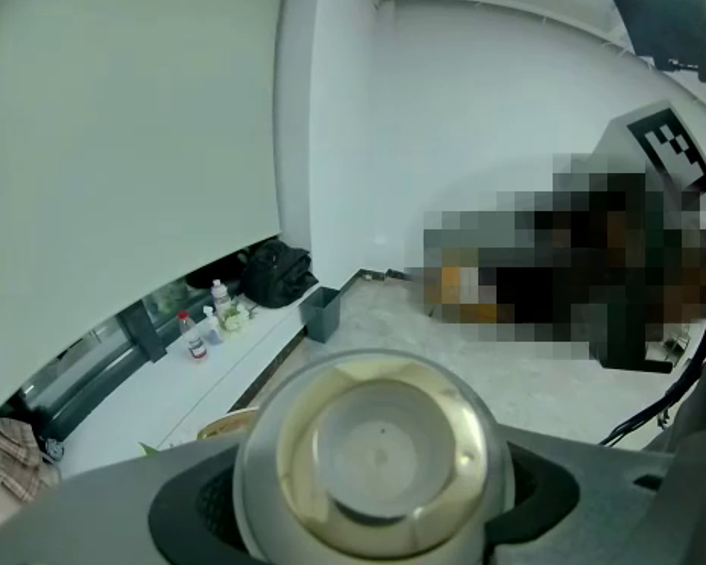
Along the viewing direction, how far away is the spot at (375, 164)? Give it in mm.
roughly 2067mm
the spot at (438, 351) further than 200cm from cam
nope
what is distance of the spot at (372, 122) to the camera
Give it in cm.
roughly 190.7cm
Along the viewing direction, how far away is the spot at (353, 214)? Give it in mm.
roughly 1937mm
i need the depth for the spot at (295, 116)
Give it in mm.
roughly 1127mm
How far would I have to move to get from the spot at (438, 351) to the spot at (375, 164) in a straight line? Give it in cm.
roughly 173.6cm
